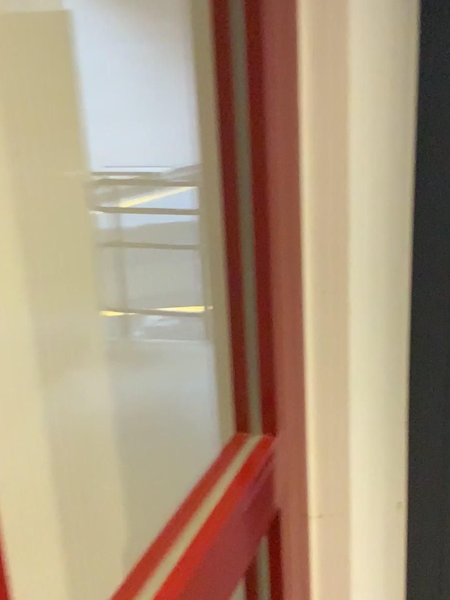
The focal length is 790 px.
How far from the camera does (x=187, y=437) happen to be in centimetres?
113

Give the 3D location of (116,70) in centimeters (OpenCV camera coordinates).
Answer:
(-14, -29, 100)

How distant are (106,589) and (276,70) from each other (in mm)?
994

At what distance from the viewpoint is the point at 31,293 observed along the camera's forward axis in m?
1.26

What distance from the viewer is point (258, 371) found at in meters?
0.89

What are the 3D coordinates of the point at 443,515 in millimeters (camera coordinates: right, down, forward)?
(426, 420, 1521)

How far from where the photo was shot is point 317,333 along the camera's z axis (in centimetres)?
100

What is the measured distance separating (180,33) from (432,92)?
1.72ft

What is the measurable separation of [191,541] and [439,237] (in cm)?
84

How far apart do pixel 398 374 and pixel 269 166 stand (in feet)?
2.23

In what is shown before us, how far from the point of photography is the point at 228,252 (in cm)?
87

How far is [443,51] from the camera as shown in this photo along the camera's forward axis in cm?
127

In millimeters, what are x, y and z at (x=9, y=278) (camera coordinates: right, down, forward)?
(-345, -35, 1269)

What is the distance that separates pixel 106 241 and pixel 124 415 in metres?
0.26

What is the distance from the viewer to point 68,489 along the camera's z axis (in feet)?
4.48

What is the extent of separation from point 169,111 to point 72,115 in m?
0.15

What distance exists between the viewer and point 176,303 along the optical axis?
1.07 m

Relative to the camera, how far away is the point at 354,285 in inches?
40.5
